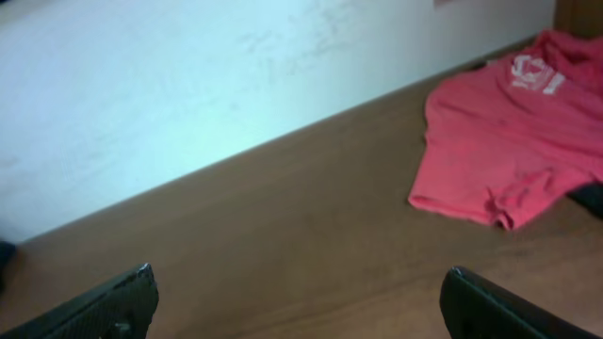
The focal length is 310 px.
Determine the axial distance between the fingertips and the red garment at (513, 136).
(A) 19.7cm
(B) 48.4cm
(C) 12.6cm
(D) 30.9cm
D

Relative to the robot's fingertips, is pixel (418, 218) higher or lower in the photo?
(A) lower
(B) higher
B

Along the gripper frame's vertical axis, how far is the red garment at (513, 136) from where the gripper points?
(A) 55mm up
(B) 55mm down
B

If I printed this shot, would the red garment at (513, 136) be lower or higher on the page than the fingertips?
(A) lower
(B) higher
B

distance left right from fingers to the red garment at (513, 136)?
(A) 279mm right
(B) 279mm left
A

